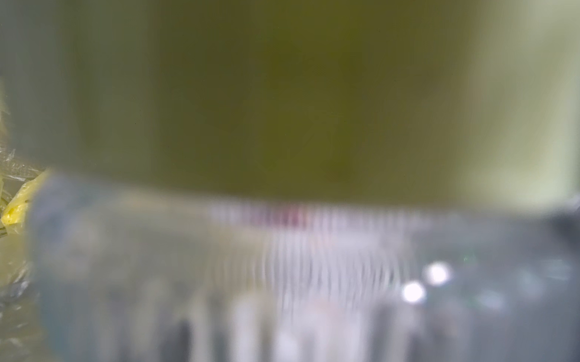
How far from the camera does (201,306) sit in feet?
0.309

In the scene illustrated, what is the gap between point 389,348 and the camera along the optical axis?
0.099m

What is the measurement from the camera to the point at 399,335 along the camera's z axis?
0.338 ft

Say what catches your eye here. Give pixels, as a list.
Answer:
- blurred jar [307, 305]

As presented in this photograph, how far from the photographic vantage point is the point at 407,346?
0.103 metres
